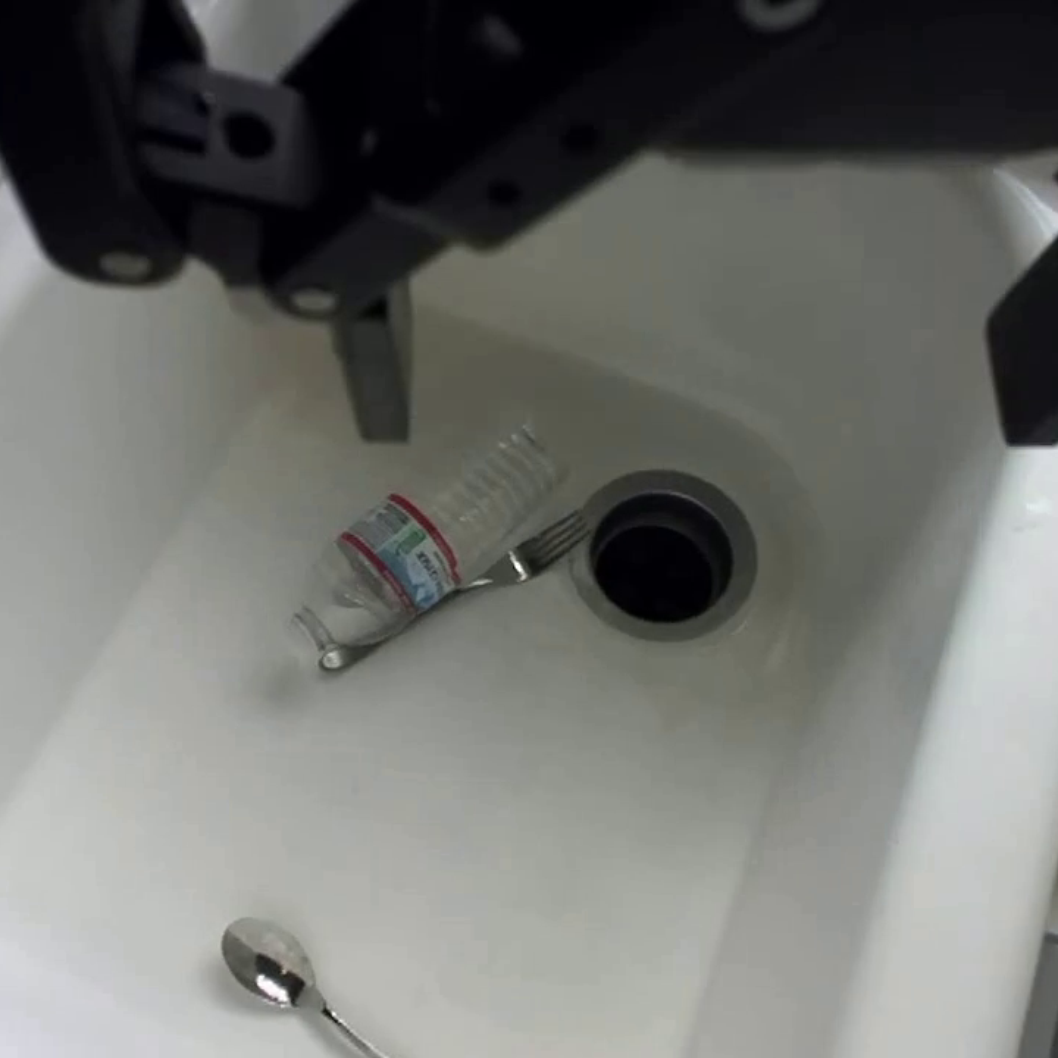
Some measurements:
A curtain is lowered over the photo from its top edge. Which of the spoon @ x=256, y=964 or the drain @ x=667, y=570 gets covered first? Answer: the drain
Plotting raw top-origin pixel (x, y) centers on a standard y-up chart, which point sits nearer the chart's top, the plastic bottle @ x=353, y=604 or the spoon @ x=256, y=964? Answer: the spoon
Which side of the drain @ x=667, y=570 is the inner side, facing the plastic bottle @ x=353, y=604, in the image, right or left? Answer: left
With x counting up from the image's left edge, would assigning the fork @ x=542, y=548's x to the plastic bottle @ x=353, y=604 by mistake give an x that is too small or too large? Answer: too large
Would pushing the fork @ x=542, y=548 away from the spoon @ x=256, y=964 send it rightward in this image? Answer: yes
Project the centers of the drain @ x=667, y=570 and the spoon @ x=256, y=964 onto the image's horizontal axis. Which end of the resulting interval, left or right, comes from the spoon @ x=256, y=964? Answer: left
